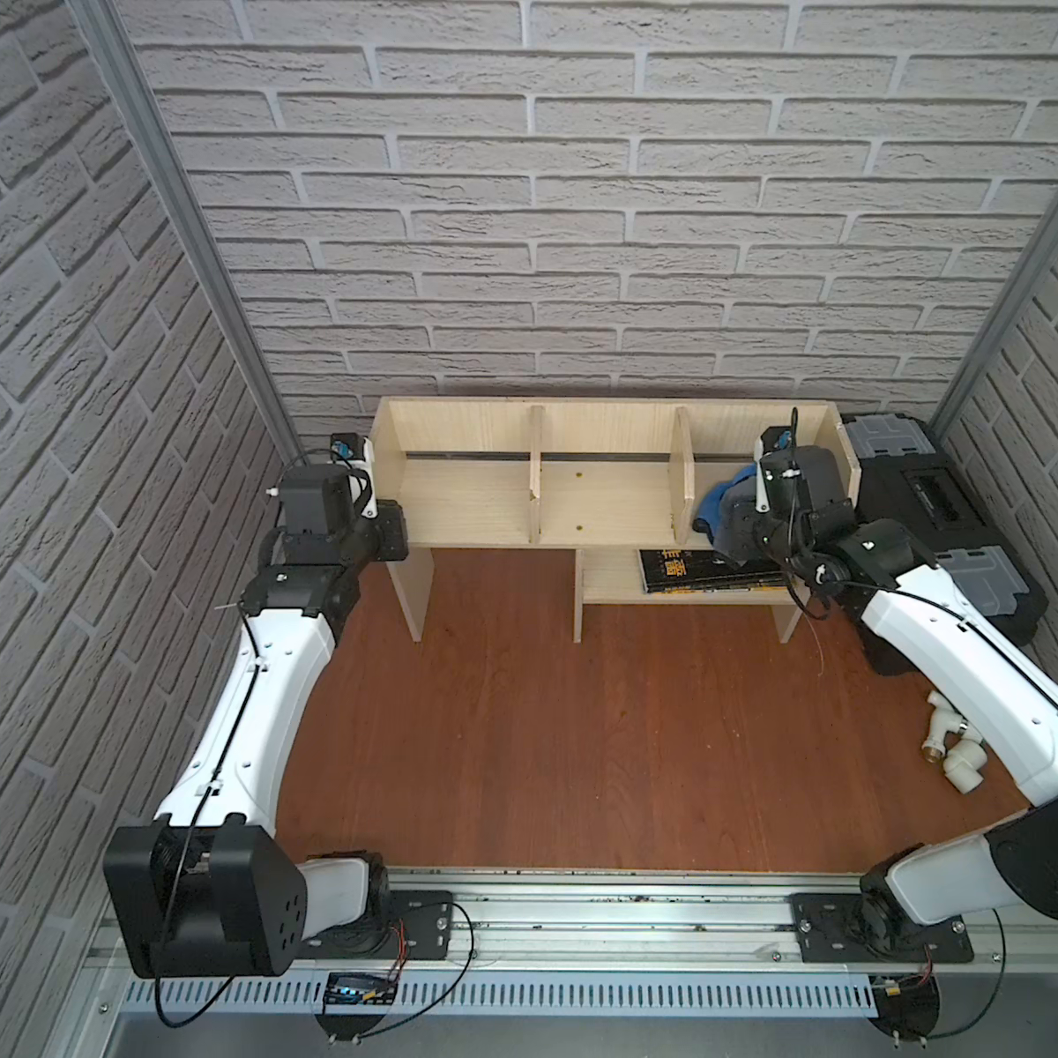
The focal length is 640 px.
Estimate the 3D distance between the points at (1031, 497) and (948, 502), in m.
0.114
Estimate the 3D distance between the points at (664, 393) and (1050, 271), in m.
0.580
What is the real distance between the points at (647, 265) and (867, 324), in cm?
37.4
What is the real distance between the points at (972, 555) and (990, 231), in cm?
46.1
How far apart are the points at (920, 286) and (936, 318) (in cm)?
7.0
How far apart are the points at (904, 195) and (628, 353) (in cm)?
44.1
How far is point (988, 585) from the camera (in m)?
0.855
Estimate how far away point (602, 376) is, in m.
1.104
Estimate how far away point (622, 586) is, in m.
0.912
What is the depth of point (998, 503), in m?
1.019
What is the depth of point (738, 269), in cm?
95.4
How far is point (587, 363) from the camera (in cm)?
108.3
